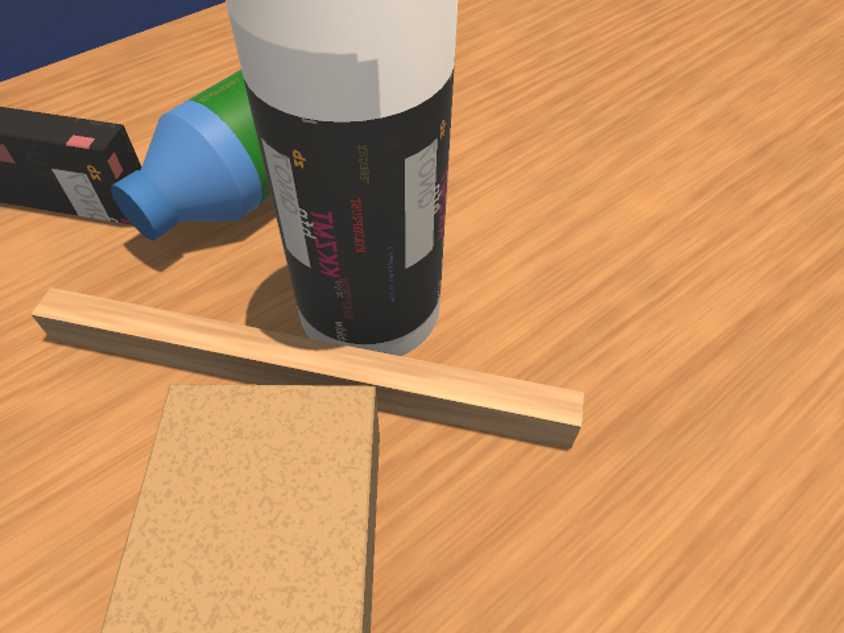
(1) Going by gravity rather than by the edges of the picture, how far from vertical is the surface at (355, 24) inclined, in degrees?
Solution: 25 degrees
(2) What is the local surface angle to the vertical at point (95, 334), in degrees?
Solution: 1 degree
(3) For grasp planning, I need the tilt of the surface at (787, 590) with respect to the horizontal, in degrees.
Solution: 0 degrees
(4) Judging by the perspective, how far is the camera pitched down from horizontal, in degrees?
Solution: 53 degrees
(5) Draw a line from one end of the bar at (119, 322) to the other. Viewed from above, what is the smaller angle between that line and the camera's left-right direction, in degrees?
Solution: 13 degrees
